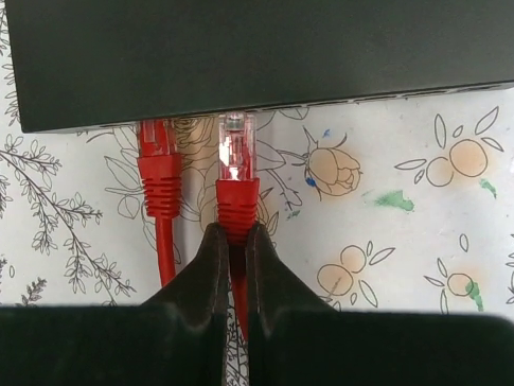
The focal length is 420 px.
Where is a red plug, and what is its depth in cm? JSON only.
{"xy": [160, 157], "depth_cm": 14.1}
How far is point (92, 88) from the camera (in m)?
0.133
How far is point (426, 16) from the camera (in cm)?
11.2
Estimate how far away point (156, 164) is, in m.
0.142
